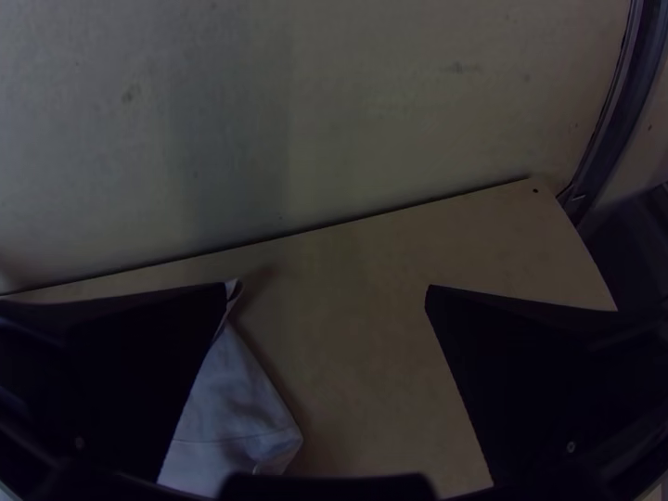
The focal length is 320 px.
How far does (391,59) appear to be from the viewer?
0.203 m

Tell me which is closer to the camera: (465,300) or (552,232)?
(465,300)

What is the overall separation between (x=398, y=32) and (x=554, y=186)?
0.329 m

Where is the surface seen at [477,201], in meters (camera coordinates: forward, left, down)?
(0.311, -0.152, -0.048)

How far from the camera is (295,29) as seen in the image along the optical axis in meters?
0.173

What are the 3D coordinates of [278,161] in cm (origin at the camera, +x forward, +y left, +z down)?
(26.7, 4.8, -7.7)

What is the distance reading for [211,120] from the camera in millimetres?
220

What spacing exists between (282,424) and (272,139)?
23.0 centimetres

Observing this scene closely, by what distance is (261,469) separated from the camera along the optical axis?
0.203 metres

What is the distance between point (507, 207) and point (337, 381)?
24.1cm

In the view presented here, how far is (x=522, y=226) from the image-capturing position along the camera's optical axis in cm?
28.7

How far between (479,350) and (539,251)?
0.254 metres

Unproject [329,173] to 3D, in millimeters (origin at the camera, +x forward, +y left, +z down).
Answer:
(289, 4, -71)

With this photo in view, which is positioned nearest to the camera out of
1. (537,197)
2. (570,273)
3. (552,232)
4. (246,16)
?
(246,16)

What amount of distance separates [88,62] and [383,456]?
14.46 inches

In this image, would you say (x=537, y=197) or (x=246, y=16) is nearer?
(x=246, y=16)

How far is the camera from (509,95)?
0.784 feet

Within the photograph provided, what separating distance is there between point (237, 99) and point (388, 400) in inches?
10.12

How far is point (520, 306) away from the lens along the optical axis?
6.7 centimetres

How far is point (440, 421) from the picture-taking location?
0.698 ft

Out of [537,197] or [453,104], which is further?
[537,197]

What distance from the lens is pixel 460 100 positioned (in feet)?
0.788

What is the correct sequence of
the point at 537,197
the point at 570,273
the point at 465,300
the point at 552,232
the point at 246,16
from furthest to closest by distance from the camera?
the point at 537,197
the point at 552,232
the point at 570,273
the point at 246,16
the point at 465,300
